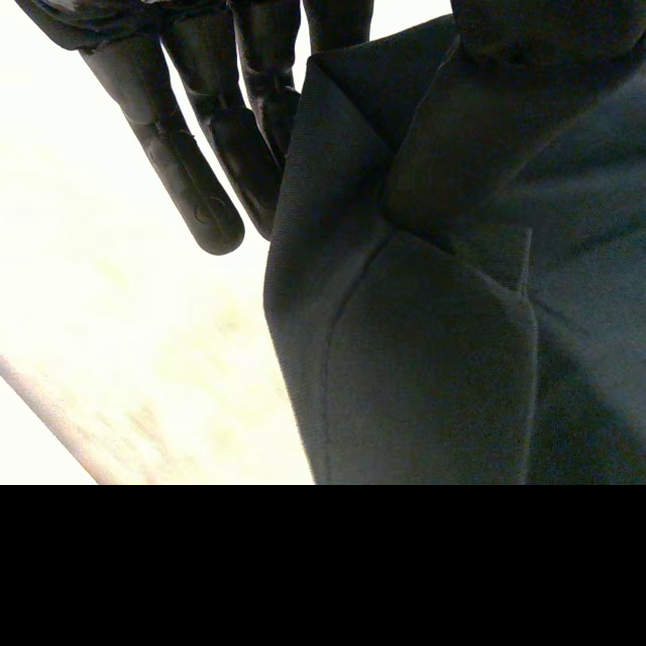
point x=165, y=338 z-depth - 65.2 centimeters
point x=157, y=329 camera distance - 65.2 centimeters
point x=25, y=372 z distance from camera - 62.3 centimeters
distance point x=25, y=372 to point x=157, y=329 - 21.0 centimeters
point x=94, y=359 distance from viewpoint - 63.7 centimeters
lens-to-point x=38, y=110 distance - 65.4 centimeters
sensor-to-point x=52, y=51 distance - 65.9 centimeters
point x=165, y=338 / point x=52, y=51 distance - 51.8 centimeters
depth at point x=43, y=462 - 60.4 centimeters
